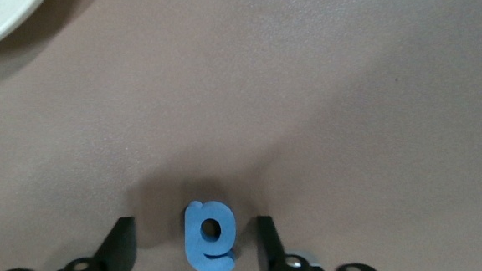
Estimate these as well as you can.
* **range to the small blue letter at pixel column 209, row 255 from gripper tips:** 0.6 in
